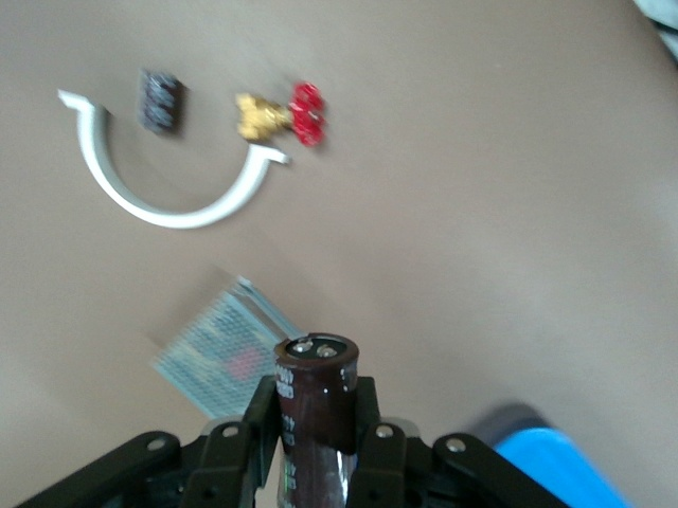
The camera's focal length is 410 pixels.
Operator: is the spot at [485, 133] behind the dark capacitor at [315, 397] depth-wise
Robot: yes
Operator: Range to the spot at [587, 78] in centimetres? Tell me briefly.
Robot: The camera depth at the spot at [587, 78] is 36 cm.
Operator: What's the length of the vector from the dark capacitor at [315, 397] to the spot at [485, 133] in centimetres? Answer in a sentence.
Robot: From the dark capacitor at [315, 397] to the spot at [485, 133] it is 32 cm.
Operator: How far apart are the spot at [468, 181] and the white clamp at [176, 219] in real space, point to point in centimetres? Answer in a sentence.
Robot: As the crow flies, the spot at [468, 181] to the white clamp at [176, 219] is 27 cm.
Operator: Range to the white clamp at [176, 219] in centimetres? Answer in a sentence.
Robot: The white clamp at [176, 219] has a depth from the camera of 38 cm.
